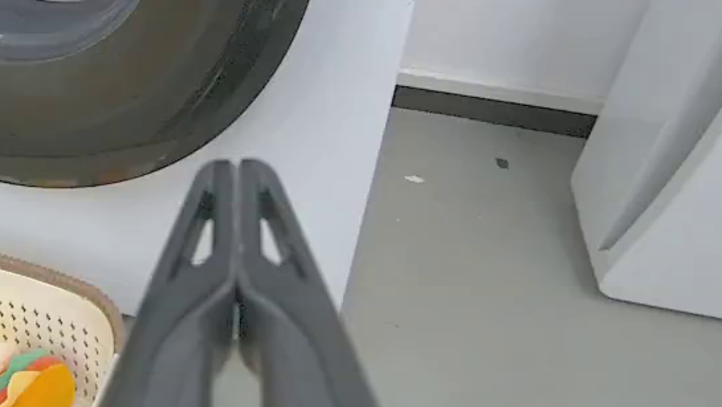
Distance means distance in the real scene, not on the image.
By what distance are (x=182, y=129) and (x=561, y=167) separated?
71.0cm

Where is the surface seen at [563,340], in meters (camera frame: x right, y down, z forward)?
(0.215, 0.147, 0.793)

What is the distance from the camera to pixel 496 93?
1.026 meters

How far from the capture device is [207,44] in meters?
0.395

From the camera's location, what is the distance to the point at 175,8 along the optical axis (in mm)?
389

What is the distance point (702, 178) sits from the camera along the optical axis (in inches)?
27.11

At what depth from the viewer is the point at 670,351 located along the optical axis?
80.6cm

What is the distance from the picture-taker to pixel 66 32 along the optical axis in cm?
46.0

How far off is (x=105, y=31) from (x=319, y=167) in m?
0.191

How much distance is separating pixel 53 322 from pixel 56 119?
0.210 m

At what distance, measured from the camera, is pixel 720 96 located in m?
0.672

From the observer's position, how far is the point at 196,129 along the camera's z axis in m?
0.436

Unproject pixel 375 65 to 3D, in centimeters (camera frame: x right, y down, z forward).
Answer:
(0.9, -9.3, 44.2)

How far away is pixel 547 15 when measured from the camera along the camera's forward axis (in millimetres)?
939

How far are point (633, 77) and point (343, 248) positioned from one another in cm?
43.5

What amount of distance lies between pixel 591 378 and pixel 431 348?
0.165 m

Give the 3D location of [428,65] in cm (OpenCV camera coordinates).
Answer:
(9.7, -20.8, 100.4)
